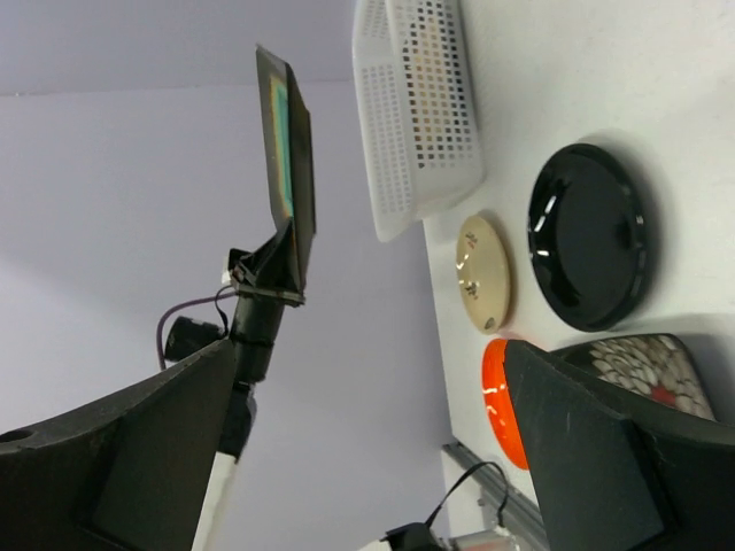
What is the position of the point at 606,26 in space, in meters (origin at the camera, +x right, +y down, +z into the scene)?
(0.170, -0.183, 0.324)

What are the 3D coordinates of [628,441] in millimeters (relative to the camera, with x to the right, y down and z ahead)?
(44, 28, 77)

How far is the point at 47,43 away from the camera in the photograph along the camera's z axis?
661 millimetres

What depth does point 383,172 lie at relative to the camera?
2.445 ft

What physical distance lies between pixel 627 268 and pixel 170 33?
0.70m

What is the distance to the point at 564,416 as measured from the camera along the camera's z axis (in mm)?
102

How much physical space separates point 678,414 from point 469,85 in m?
0.53

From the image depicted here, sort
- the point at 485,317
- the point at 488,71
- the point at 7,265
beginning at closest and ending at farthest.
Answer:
the point at 488,71 < the point at 485,317 < the point at 7,265

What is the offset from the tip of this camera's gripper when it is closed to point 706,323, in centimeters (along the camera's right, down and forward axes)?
(20.5, 0.4, 12.3)

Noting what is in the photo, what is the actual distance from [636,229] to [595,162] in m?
0.06

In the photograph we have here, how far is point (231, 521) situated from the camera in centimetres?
81.2

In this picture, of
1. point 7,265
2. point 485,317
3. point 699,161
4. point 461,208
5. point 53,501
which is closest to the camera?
point 53,501

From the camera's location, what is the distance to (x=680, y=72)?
0.27m

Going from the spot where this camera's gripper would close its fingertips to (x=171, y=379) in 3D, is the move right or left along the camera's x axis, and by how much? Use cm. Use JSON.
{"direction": "left", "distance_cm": 4.5}

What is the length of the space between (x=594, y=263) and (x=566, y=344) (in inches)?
3.87

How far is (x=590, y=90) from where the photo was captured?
349mm

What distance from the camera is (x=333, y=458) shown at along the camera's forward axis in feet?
2.77

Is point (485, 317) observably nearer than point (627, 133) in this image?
No

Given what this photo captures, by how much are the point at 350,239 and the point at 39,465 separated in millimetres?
813

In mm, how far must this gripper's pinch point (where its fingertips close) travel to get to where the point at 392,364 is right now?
735

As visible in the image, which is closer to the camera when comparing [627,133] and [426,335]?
[627,133]

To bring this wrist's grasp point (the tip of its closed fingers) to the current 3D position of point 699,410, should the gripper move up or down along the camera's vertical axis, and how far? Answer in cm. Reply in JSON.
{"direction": "down", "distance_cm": 5.6}

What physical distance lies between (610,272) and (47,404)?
89.4 cm

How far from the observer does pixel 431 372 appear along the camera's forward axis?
2.881ft

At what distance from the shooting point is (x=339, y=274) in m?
0.86

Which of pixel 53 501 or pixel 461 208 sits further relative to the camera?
pixel 461 208

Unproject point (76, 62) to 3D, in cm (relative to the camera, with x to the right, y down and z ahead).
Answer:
(-47.5, -34.6, 71.5)
